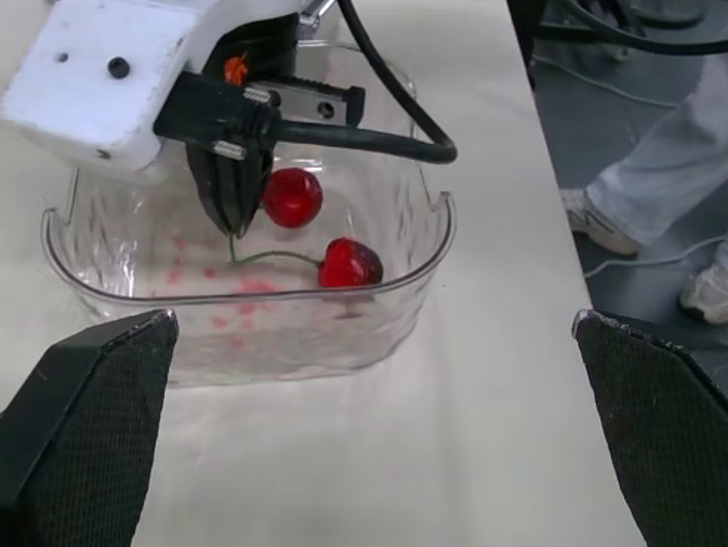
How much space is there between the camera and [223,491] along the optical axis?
0.220 meters

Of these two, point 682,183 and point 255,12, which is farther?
point 682,183

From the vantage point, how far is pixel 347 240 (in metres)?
0.280

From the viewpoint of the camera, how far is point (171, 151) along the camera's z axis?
172 mm

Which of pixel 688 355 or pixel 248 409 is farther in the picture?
pixel 248 409

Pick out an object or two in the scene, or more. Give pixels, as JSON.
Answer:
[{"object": "clear bowl", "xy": [292, 338]}]

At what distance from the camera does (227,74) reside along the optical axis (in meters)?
0.192

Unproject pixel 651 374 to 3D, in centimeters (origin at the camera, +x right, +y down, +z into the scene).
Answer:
(3.9, 1.4, 8.1)

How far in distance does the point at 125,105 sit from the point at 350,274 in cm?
13.9

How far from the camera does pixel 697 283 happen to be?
128.1 cm

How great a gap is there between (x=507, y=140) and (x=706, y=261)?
124.7 centimetres

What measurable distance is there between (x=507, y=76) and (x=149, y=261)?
0.923 feet

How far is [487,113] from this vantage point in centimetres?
38.8

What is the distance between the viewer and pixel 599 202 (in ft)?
4.390

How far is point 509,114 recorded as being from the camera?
391 mm

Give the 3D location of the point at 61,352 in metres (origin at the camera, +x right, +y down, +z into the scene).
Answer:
(-0.039, 0.010, 0.072)

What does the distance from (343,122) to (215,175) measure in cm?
5.0
